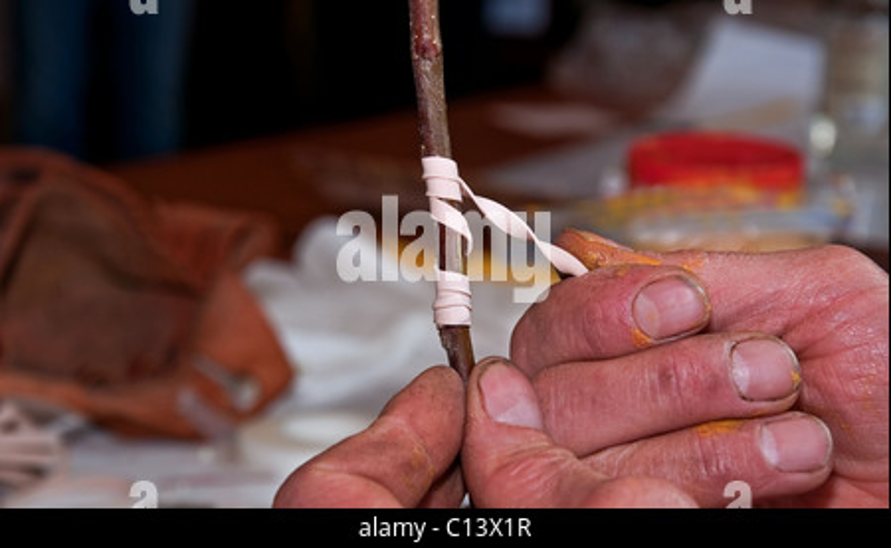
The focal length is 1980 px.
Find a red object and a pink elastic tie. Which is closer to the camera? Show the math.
Red object: pixel (715, 161), depth ~ 82.3 cm
Pink elastic tie: pixel (454, 220), depth ~ 39.3 cm
Compare the depths: 39.3 < 82.3
Answer: pink elastic tie
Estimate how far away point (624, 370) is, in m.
0.415
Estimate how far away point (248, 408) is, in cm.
70.0
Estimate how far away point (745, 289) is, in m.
0.431
